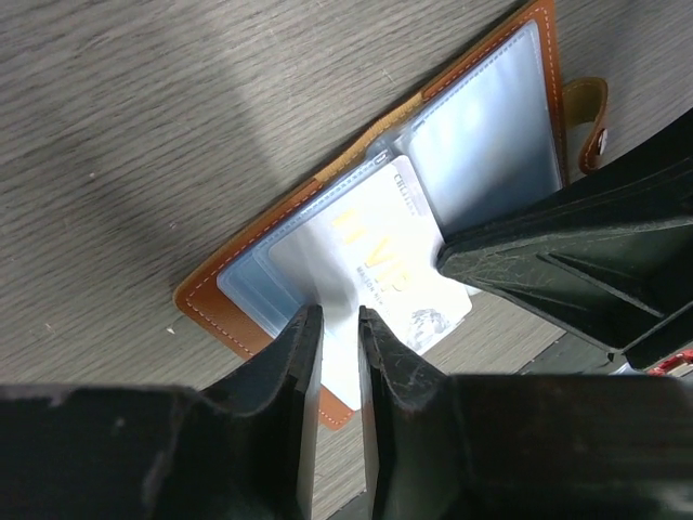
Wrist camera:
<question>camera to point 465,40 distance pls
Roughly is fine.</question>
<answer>14 centimetres</answer>
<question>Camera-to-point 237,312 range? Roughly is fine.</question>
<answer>14 centimetres</answer>
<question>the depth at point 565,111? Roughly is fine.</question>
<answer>17 centimetres</answer>
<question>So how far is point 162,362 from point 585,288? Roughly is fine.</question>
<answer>15 centimetres</answer>
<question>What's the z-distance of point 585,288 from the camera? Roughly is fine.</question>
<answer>16 centimetres</answer>
